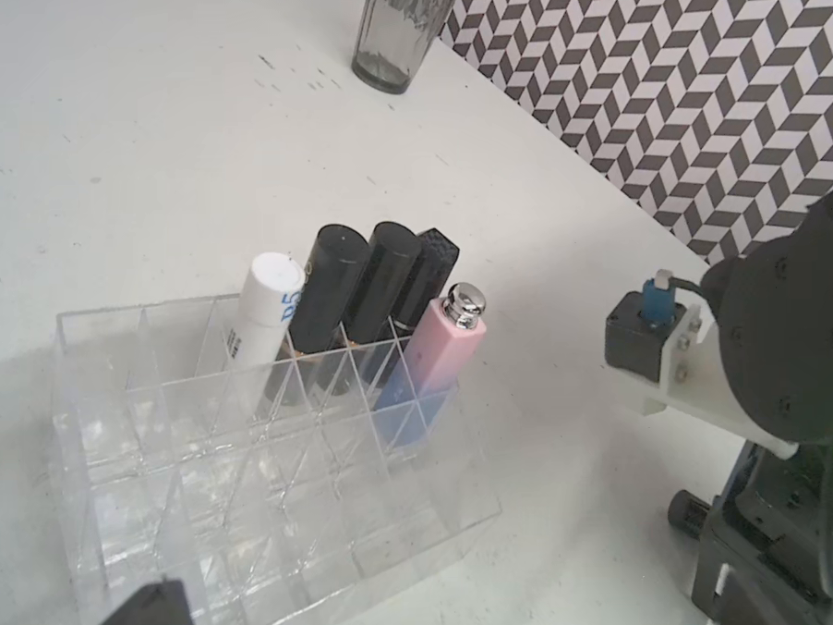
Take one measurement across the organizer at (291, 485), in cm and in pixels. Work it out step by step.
Physical span ≈ 19.0 cm
Edges: (62, 515), (479, 447)
Apparent span = √((479 − 62)² + (515 − 447)²) = 423 px
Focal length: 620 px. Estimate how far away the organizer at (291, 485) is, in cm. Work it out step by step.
Depth = focal length × physical span / apparent span = 620 × 19.0 / 423 = 27.8 cm
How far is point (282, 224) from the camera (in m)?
0.399
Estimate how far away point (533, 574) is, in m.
0.290
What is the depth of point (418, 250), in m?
0.256
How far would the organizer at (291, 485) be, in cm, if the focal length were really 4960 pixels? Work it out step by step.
Depth = focal length × physical span / apparent span = 4960 × 19.0 / 423 = 222.8 cm
